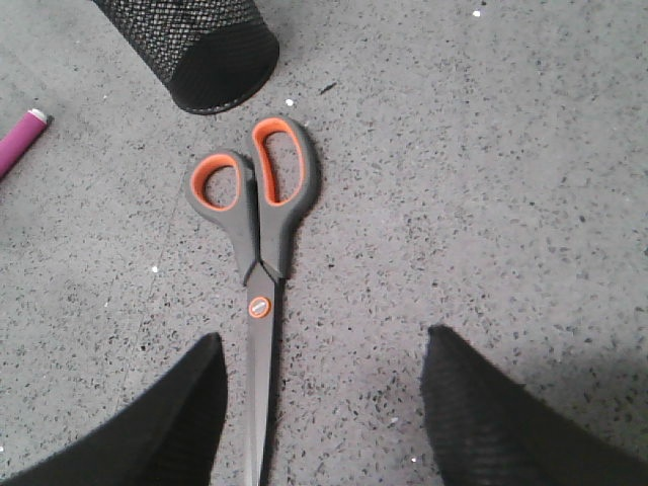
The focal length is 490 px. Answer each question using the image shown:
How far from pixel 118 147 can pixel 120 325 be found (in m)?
0.136

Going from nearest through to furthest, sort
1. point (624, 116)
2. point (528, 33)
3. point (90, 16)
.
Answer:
1. point (624, 116)
2. point (528, 33)
3. point (90, 16)

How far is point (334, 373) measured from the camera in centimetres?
21.8

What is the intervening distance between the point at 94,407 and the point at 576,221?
244mm

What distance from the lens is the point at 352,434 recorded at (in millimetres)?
203

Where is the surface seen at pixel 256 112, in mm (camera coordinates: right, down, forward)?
(-45, -76, 317)

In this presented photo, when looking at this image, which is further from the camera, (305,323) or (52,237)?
(52,237)

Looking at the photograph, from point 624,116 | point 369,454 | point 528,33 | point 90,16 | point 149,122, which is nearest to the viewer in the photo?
point 369,454

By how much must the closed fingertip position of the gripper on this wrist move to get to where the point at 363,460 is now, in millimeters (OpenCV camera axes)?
(14, 58, 80)

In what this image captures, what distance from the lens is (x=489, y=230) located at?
0.226 metres

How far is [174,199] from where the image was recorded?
30.2 cm

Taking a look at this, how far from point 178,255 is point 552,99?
0.213 m

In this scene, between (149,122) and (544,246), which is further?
(149,122)

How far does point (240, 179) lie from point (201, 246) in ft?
0.142

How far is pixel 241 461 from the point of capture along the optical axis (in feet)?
0.698

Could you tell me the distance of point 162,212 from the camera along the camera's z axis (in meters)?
0.301

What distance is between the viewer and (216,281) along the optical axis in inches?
10.36

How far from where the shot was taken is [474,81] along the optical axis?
0.271m

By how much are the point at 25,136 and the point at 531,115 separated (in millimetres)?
352

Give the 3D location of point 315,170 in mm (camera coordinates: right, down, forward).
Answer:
(-7, -34, 271)

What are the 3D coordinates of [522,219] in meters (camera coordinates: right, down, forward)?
(0.088, -0.006, 0.224)

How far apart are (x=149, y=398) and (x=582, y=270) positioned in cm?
18.1

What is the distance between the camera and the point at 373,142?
0.900ft

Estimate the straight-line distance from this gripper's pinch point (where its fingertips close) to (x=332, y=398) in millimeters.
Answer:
103

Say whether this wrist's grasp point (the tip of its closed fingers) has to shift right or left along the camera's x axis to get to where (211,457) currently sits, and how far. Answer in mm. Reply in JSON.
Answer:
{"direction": "left", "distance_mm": 24}

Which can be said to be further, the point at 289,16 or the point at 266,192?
the point at 289,16

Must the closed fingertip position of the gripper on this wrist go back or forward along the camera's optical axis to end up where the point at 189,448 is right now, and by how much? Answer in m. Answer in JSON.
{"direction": "back", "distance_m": 0.031}
